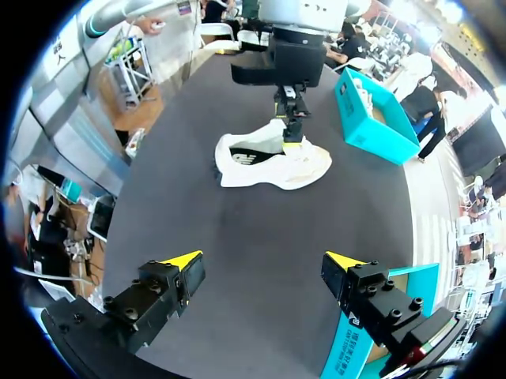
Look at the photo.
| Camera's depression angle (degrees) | 68 deg |
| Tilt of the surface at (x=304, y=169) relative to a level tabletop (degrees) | 55 deg |
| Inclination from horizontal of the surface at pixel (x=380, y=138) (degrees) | 89 deg |
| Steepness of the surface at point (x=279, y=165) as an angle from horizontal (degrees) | 76 deg |
